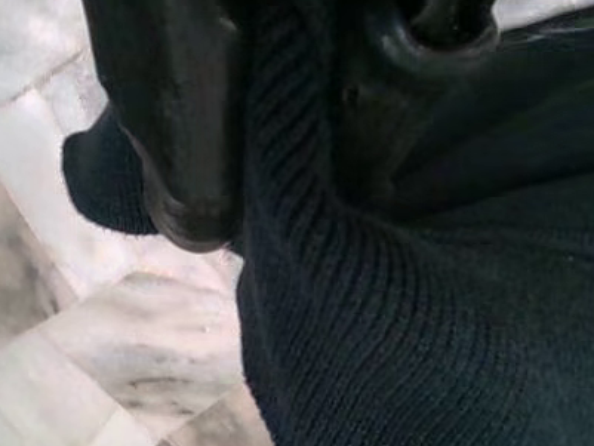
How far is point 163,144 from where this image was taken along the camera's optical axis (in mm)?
66

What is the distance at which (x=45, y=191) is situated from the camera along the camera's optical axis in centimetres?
80.7

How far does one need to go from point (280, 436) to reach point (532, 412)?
3.2cm

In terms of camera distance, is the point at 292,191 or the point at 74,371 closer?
the point at 292,191

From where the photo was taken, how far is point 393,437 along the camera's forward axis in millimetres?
66

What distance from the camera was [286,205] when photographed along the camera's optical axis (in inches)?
2.46

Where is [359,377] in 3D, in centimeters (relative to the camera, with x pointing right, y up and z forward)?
(0.7, -1.7, 6.3)

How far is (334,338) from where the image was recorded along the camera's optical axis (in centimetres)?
6.3

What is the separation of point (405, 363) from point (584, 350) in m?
0.03

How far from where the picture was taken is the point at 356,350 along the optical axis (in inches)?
2.48

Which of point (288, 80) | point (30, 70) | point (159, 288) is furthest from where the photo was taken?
point (159, 288)

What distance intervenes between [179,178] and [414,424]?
39 millimetres

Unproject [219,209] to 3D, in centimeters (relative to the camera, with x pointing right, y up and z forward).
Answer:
(-1.0, 0.2, 7.4)

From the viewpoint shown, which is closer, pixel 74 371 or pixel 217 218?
pixel 217 218

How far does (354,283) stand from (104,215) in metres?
0.07

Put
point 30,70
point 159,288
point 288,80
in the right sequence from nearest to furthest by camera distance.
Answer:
point 288,80 < point 30,70 < point 159,288

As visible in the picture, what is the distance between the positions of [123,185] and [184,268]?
2.685 ft

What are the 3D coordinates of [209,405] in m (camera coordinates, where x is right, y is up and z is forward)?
(-0.160, -0.334, 1.048)

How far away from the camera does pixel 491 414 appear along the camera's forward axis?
0.232 feet

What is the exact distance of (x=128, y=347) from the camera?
95.5 centimetres

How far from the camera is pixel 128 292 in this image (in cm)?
90.3

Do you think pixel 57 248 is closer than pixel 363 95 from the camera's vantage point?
No

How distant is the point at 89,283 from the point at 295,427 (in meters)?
0.88
